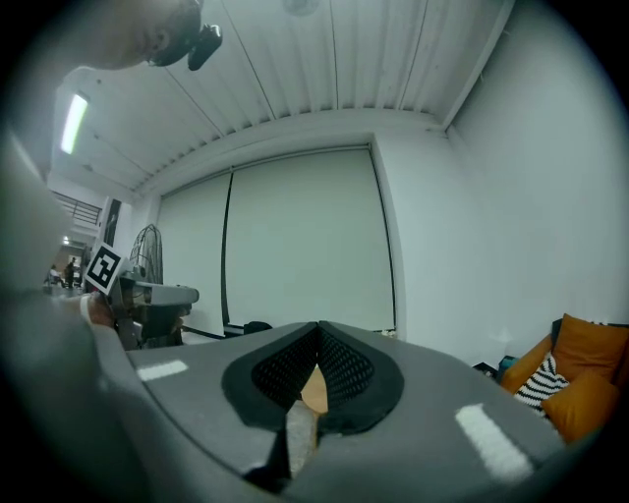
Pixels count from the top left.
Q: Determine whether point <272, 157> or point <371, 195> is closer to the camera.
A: point <371, 195>
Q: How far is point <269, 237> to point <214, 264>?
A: ~0.79 m
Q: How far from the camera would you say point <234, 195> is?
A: ~1.65 m
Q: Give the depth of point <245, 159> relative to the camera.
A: ~1.61 m
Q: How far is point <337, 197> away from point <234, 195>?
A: ~1.26 m
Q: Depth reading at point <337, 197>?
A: ~1.42 m
